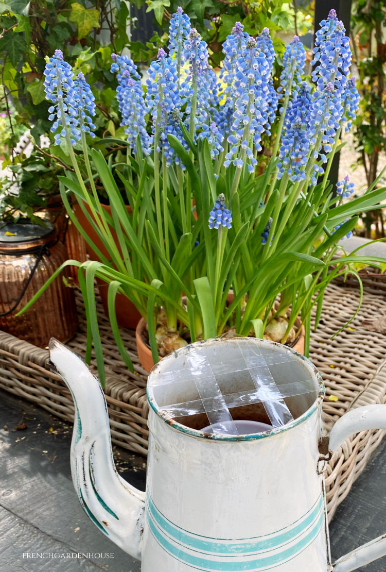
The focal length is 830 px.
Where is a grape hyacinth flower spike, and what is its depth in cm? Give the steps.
Location: (249, 106)
Edge pixels: (241, 168), (255, 40)
Size in the image = √((255 − 241)² + (168 − 40)²) = 129 px
Physical size ≈ 9.5 cm
Distance = focal length × physical size ÷ size in the image = 830 × 9.5 ÷ 129 = 61.1 cm
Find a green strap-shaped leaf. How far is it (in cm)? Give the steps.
Location: (94, 318)
Edge pixels: (90, 261), (103, 387)
Size in the image = √((103 − 90)² + (387 − 261)²) = 127 px
Physical size ≈ 10.8 cm
Distance = focal length × physical size ÷ size in the image = 830 × 10.8 ÷ 127 = 70.6 cm
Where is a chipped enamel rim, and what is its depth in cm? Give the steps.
Location: (250, 435)
Edge pixels: (150, 402), (324, 389)
Size in the image = √((324 − 150)² + (402 − 389)²) = 174 px
Physical size ≈ 9.8 cm
Distance = focal length × physical size ÷ size in the image = 830 × 9.8 ÷ 174 = 46.7 cm
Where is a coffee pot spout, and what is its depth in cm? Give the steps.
Location: (99, 456)
Edge pixels: (56, 339), (133, 556)
Size in the image = √((133 − 56)² + (556 − 339)²) = 230 px
Physical size ≈ 14.6 cm
Distance = focal length × physical size ÷ size in the image = 830 × 14.6 ÷ 230 = 52.7 cm
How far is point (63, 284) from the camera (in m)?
0.905
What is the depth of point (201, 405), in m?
0.509
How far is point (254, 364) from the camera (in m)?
0.530
